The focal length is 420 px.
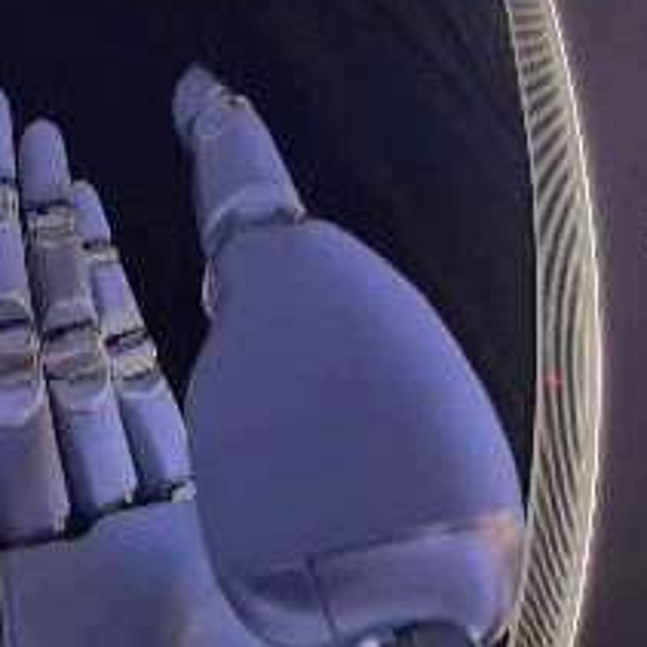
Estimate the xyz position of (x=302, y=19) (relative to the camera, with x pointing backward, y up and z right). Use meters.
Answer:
(-0.747, 0.492, -0.023)

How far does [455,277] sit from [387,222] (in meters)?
0.258

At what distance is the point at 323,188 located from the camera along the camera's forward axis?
2.480 ft

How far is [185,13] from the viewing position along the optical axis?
569 mm

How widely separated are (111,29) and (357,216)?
526 mm

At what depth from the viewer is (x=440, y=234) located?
3.238ft

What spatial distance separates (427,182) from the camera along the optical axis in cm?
97.0

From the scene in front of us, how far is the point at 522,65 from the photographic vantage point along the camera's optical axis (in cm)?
138.8

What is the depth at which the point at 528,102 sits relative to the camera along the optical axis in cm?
137.1

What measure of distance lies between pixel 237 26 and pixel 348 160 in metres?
0.301

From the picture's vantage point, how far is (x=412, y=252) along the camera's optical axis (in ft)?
3.007

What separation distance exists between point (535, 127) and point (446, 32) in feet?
1.605

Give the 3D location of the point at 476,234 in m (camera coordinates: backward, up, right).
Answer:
(-1.094, 0.181, 0.423)

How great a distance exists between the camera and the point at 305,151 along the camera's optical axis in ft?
2.396

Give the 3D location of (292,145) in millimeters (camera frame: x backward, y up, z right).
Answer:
(-712, 256, -49)

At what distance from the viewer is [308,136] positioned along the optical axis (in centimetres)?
73.7
